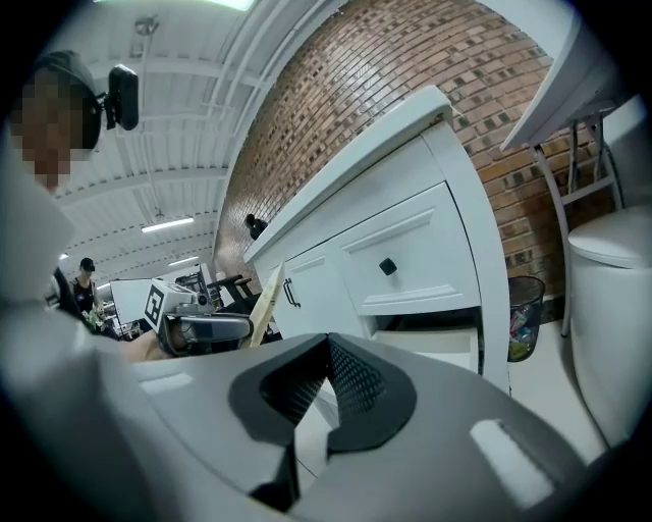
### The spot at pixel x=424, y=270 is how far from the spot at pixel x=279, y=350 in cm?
27.9

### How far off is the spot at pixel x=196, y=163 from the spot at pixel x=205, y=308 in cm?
339.5

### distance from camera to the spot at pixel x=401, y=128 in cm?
18.7

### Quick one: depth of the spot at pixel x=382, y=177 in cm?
26.9

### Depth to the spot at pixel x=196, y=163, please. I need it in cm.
203.7

